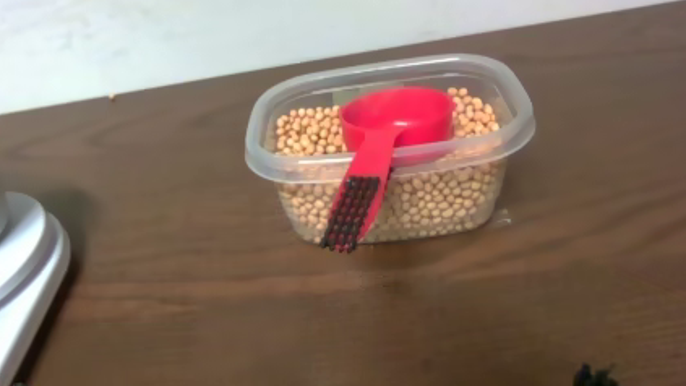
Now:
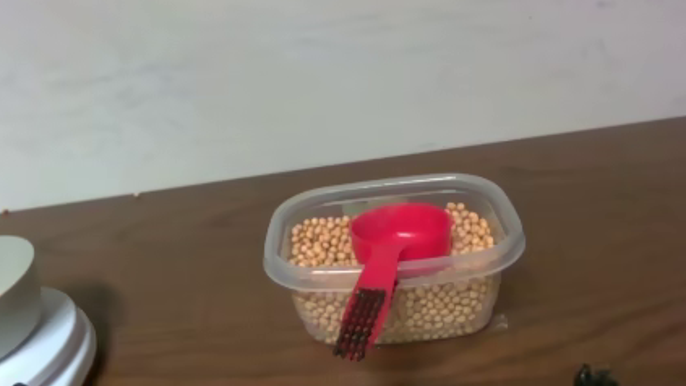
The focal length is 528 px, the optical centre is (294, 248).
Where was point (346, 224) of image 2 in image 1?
[336, 114]
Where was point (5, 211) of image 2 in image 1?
out of view
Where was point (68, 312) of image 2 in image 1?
[37, 217]
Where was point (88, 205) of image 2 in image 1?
[59, 109]
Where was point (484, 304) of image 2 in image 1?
[486, 196]
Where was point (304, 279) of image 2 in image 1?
[289, 171]
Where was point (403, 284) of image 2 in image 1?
[398, 173]
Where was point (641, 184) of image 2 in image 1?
[659, 69]
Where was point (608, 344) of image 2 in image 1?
[619, 237]
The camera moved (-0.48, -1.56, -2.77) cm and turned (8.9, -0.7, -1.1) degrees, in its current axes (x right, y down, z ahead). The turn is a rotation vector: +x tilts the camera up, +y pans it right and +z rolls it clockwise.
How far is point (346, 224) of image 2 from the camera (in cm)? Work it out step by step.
In image 1: (336, 114)
Lens distortion: small
Without the rotation = (336, 114) rotated by (-8.9, 0.7, 1.1) degrees = (343, 199)
Shift in y = 199 - 224 = -25 px
Pixels from centre = 199 - 248 = -49 px
Depth = (focal length * move down - pixels from centre * move ahead) / shift = (528 * (-1.56) - (-49) * (-2.77)) / (-25) = (-823.68 - 135.73) / (-25) = -959.41 / (-25) = 38.4 cm
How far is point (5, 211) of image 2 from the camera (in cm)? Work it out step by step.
In image 1: out of view, so can't triangulate
Depth by eye ~ 66.8 cm
